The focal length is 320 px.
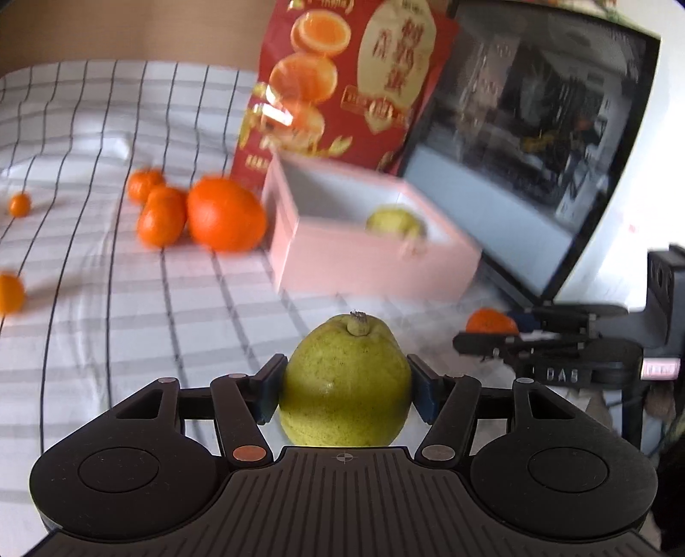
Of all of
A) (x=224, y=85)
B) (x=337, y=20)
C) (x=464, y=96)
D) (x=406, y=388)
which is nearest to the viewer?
(x=406, y=388)

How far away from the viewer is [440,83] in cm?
48.2

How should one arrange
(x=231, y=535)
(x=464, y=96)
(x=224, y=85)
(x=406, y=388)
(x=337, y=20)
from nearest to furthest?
(x=231, y=535)
(x=406, y=388)
(x=337, y=20)
(x=224, y=85)
(x=464, y=96)

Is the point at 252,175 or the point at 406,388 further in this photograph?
the point at 252,175

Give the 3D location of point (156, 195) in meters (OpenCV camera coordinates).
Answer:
(-0.177, -0.084, 0.261)

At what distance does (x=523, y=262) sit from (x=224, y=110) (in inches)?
18.68

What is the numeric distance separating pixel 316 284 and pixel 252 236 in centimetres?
7.0

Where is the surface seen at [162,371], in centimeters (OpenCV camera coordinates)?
(-11.1, 5.4, 16.9)

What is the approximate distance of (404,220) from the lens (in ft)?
1.18

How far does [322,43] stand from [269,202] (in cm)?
23.3

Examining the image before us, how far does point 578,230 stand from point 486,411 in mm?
325

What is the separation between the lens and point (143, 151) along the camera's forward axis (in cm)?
32.8

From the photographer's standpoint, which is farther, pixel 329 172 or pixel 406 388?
pixel 329 172

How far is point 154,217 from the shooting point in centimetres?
23.2

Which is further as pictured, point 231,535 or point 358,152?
point 358,152

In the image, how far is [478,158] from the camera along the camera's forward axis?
0.47 metres

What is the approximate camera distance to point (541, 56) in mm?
317

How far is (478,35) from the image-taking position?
363 millimetres

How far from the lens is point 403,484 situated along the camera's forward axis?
0.05 meters

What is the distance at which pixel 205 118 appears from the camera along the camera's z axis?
40.5 centimetres

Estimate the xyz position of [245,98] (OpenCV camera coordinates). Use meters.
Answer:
(-0.149, -0.280, 0.415)

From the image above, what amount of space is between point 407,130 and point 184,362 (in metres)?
0.43

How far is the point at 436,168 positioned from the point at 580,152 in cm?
25.9
